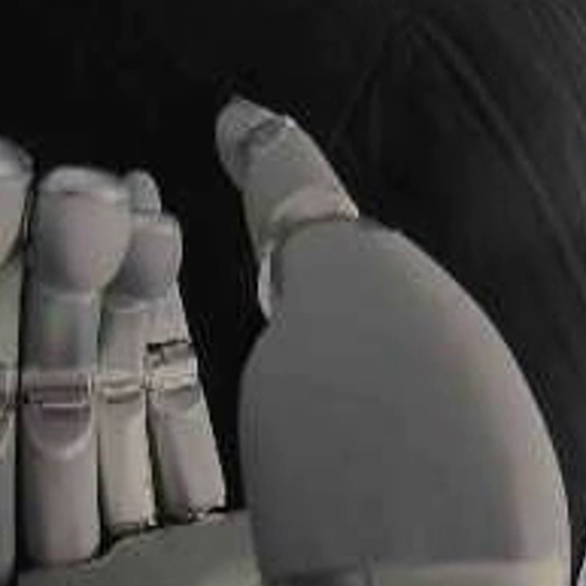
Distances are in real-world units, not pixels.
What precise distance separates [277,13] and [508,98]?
770mm

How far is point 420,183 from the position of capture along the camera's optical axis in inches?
35.22

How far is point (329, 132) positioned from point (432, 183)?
0.29 metres

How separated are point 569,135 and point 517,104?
365mm

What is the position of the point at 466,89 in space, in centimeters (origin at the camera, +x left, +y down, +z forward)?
(-46.9, -42.3, 99.9)

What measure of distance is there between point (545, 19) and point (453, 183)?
923mm

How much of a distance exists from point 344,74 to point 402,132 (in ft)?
0.56

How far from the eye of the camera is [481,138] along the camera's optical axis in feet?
3.33

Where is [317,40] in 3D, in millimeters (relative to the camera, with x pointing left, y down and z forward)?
(-59, -406, 773)

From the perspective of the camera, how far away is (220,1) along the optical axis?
655mm

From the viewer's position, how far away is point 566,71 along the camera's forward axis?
134.3 cm

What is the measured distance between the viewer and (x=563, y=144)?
49.60 inches

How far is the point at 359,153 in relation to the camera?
2.674 ft

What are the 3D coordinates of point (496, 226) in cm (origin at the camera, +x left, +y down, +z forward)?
(-54.2, -13.7, 102.4)

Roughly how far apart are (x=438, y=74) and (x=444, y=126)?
4.34 inches

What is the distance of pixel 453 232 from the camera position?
3.079ft

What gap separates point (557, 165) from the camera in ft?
4.01

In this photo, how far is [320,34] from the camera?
30.63 inches
